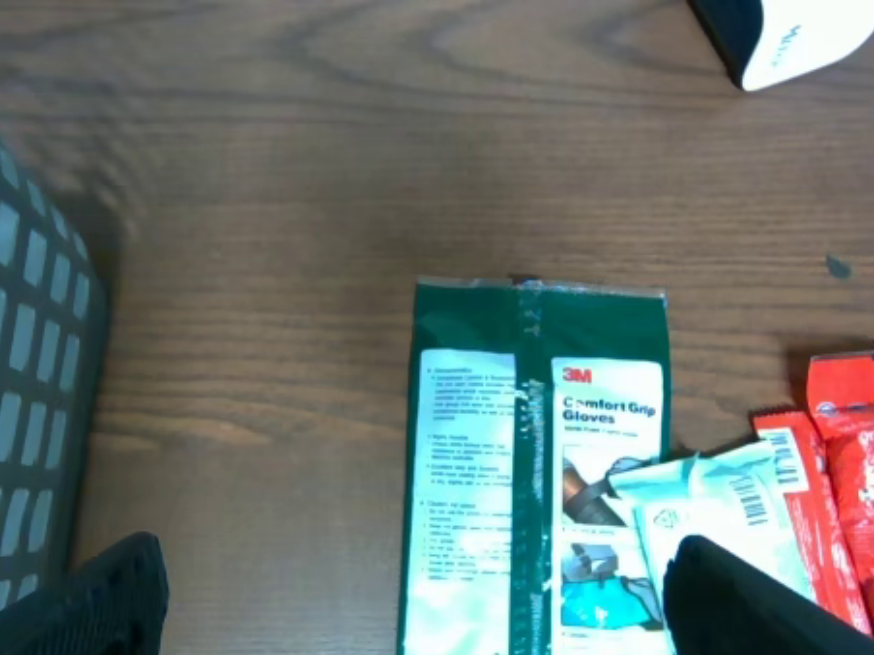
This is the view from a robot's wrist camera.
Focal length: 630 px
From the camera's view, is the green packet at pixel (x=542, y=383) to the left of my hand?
no
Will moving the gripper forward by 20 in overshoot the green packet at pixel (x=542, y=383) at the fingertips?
yes
